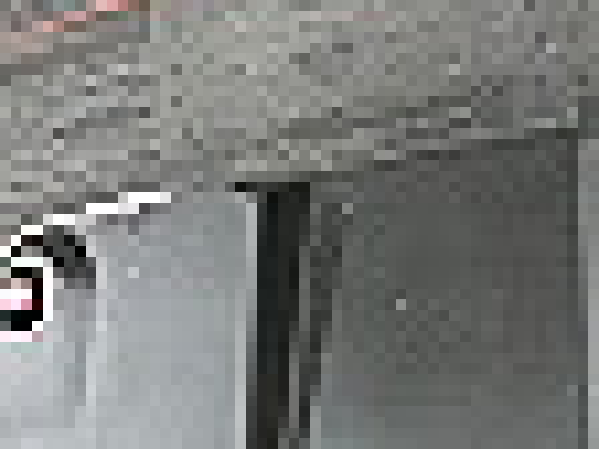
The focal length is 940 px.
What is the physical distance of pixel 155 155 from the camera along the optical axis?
95.5cm

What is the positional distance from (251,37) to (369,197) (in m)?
0.40

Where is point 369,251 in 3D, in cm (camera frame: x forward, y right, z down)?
(54.5, 4.1, 1.6)

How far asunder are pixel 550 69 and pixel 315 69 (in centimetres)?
22.3

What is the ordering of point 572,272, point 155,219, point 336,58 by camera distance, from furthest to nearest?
1. point 336,58
2. point 155,219
3. point 572,272

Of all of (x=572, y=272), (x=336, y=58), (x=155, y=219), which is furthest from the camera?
(x=336, y=58)

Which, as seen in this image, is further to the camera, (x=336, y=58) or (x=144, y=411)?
(x=336, y=58)

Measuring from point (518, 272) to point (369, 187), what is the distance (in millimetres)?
115

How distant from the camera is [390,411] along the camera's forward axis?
0.50 metres

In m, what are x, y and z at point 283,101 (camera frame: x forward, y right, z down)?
(0.883, -0.013, -0.113)

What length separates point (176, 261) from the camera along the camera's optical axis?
0.57 metres

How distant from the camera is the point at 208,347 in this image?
54.3 centimetres

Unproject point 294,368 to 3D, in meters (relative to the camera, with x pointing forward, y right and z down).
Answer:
(0.539, -0.002, 0.084)

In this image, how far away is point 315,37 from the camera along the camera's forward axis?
874 mm

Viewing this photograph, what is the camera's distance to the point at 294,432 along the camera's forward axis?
52.8 cm

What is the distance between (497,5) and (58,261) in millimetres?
414

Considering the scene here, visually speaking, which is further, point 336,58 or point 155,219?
point 336,58

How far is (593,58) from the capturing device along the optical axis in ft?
2.40

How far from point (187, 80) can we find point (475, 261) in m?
0.51

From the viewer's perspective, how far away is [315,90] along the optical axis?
0.86 metres

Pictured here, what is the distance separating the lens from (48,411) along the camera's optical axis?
1.956 feet

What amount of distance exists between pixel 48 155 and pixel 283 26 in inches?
12.06
